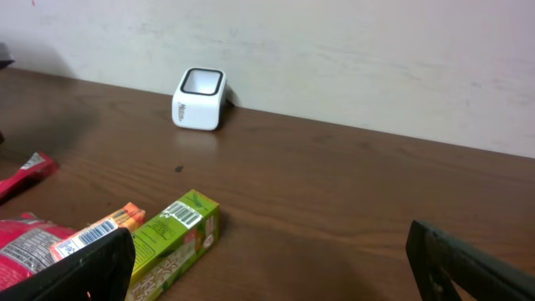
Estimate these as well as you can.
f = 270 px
Left or right: which direction should I push the orange packet located at 127,217 to close its gap with the photo's centre line?
=> Right.
Swiping the barcode located at 182,212 away from the gripper: right or left, from the camera's view?
=> Left.
If someone blew on the orange packet located at 127,217 from the side facing the middle of the photo, which way would it drift in the image, right or left?
=> Left.
